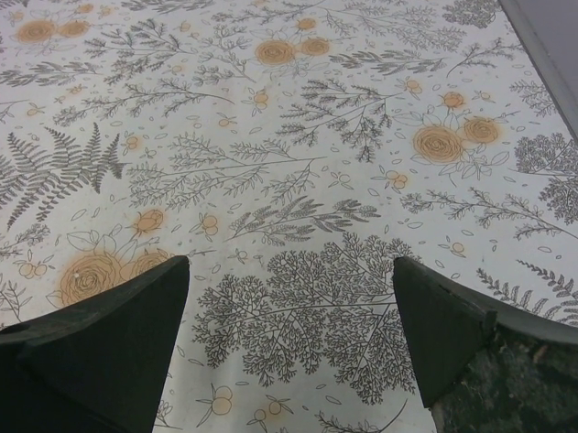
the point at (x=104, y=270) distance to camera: 246 millimeters
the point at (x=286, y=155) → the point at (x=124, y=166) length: 132 millimeters
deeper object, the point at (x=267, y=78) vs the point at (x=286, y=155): the point at (x=267, y=78)
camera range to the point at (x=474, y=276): 235 millimeters
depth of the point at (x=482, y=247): 245 millimeters
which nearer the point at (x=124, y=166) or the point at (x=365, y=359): the point at (x=365, y=359)
